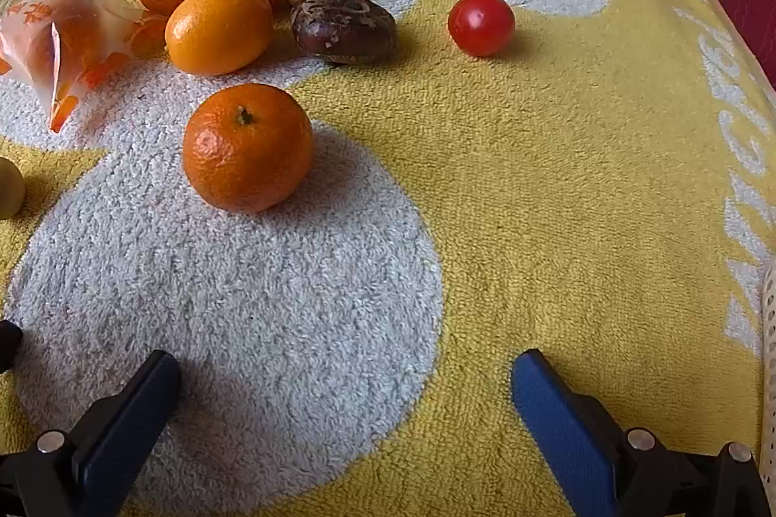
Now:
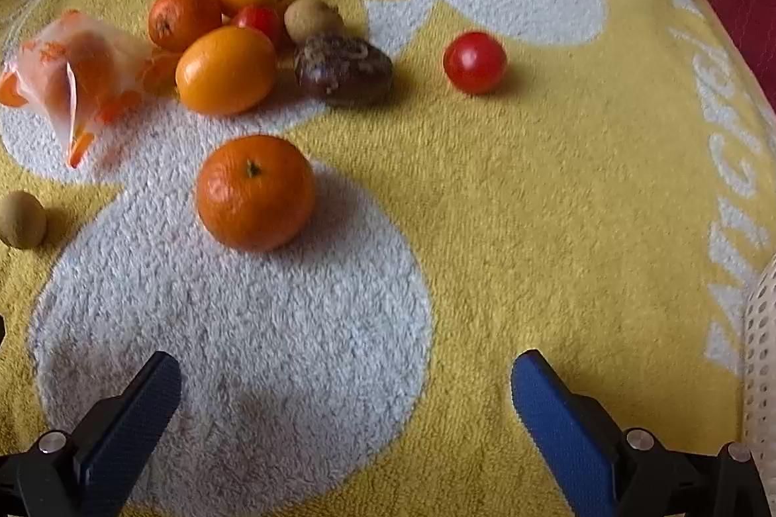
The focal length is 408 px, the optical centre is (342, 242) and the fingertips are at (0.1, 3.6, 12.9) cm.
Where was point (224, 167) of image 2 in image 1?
[213, 115]
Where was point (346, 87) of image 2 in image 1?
[347, 41]
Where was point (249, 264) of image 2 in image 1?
[239, 227]
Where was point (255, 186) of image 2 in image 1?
[247, 134]
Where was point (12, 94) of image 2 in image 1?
out of view
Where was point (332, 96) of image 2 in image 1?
[331, 51]
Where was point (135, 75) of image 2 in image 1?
[123, 37]
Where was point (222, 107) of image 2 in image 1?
[213, 65]
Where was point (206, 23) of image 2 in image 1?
out of view
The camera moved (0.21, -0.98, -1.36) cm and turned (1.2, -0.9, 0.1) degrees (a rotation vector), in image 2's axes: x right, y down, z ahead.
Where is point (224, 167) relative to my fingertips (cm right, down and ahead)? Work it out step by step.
In image 1: (213, 115)
Lens distortion: too large to triangulate
Estimated depth ≈ 12.3 cm
Right of the camera ≈ -3.7 cm
Down from the camera ≈ -2.4 cm
From the fingertips = (right, down, depth) - fingertips = (-3.7, -2.4, 12.3) - (0.1, 3.6, 12.9) = (-3.8, -6.0, -0.6) cm
Is that point where the fingertips would close? no
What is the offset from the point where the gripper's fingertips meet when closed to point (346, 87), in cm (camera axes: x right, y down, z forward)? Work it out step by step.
In image 1: (347, 41)
Lens distortion: too large to triangulate
Estimated depth ≈ 15.2 cm
Right of the camera ≈ 0.2 cm
Down from the camera ≈ -6.1 cm
From the fingertips = (right, down, depth) - fingertips = (0.2, -6.1, 15.2) - (0.1, 3.6, 12.9) = (0.1, -9.7, 2.3) cm
Is that point where the fingertips would close? no
